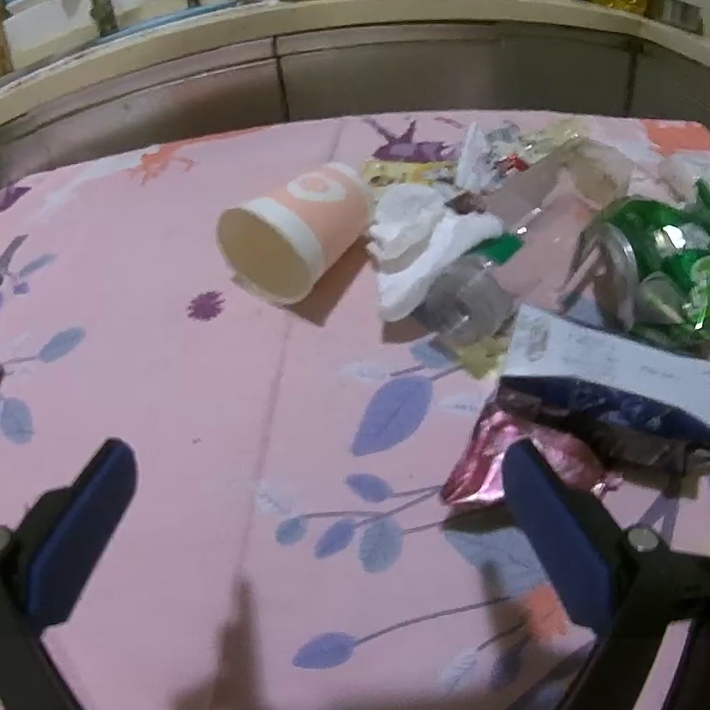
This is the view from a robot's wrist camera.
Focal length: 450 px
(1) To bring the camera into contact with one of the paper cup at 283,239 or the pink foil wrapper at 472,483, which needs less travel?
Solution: the pink foil wrapper
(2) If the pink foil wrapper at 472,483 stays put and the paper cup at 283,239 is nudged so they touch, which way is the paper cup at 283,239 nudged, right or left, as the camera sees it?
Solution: right
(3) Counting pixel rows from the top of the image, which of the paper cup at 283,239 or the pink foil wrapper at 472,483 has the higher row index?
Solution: the pink foil wrapper
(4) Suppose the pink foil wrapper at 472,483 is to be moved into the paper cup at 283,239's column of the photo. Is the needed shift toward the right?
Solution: no
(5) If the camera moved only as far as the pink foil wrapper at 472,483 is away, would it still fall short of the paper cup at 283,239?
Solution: yes
